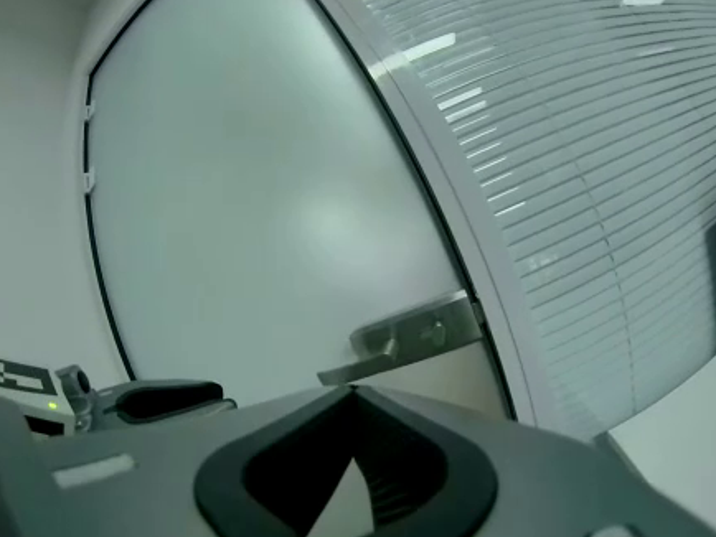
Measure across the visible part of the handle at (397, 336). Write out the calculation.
True size ≈ 6.6 cm
Endpoints: (391, 316), (407, 364)
Size in pixels = √((407 - 391)² + (364 - 316)²) = 51 px
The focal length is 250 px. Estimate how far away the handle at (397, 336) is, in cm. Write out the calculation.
Depth = focal length · true size / size in pixels = 250 · 6.6 / 51 = 32.4 cm
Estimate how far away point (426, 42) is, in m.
0.273
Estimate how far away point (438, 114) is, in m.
0.275
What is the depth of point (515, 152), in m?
0.261
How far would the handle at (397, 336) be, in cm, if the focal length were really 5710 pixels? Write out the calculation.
Depth = focal length · true size / size in pixels = 5710 · 6.6 / 51 = 738.9 cm
